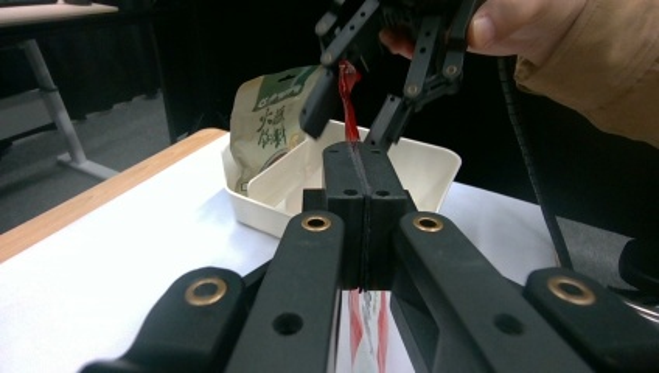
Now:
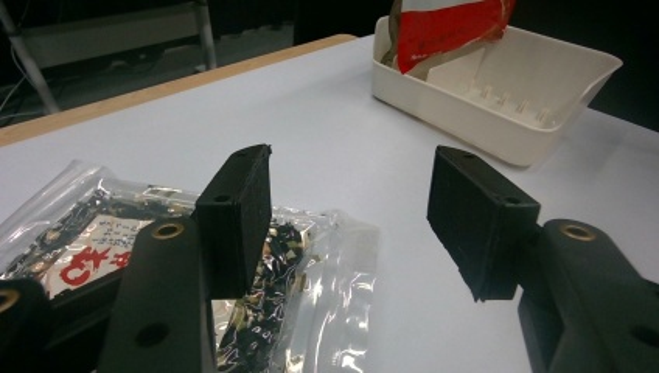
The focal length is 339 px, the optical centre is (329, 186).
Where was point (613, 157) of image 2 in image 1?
[479, 238]
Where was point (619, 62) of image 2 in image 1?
[460, 160]
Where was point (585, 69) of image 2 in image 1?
[434, 162]
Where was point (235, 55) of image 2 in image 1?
[107, 134]
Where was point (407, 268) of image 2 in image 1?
out of view
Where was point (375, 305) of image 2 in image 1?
out of view
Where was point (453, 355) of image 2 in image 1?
out of view
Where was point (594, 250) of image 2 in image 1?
on the gripper
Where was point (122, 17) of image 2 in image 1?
out of view
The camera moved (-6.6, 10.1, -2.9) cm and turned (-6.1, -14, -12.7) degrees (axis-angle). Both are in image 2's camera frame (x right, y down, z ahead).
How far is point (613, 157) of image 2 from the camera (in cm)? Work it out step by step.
Match in image 1: (479, 238)
Lens distortion: small
With the camera's turn undone = (479, 238) rotated by (6.1, 14, 12.7) degrees = (574, 252)
Shift in y = 252 - 157 = 95 px
Pixels from centre = 252 - 186 = 66 px
Depth = (focal length × move down - pixels from centre × move ahead) / shift = (339 × 10.1 - 66 × (-2.9)) / 95 = (3423.9 - (-191.4)) / 95 = 3615.3 / 95 = 38.1 cm
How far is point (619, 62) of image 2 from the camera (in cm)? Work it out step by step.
Match in image 1: (460, 160)
Lens distortion: small
With the camera's turn undone = (460, 160) rotated by (6.1, 14, 12.7) degrees = (576, 161)
Shift in y = 161 - 62 = 99 px
Pixels from centre = 161 - 186 = -25 px
Depth = (focal length × move down - pixels from centre × move ahead) / shift = (339 × 10.1 - (-25) × (-2.9)) / 99 = (3423.9 - 72.5) / 99 = 3351.4 / 99 = 33.9 cm
